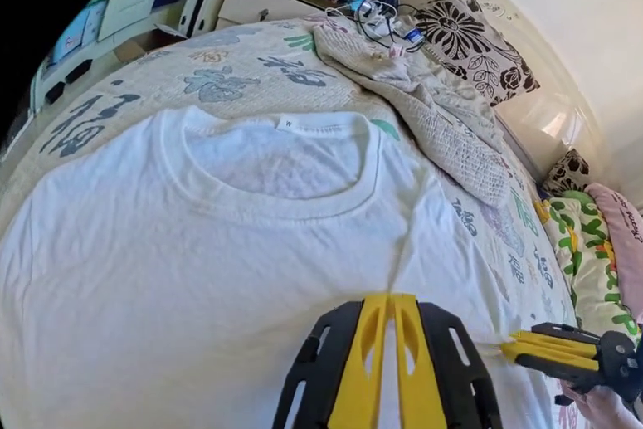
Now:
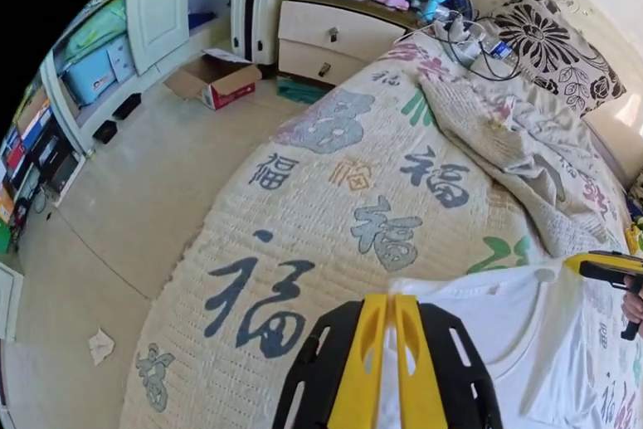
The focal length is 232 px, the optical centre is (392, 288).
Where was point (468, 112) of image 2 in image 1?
[351, 47]
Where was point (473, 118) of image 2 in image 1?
[354, 51]
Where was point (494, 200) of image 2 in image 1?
[359, 98]
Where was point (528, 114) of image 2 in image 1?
[426, 77]
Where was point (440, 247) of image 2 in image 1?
[272, 100]
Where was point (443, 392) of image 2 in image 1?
on the gripper
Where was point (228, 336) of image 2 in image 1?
out of view
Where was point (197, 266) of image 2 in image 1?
out of view
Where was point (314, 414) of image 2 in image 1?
on the gripper
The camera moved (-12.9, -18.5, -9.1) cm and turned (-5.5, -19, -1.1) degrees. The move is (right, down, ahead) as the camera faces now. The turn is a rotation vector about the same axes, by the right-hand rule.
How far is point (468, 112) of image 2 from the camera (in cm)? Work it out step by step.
Match in image 1: (351, 47)
Lens distortion: too large to triangulate
Depth: about 37.6 cm
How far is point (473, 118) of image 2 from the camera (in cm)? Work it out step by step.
Match in image 1: (354, 51)
Lens distortion: too large to triangulate
Depth: about 37.6 cm
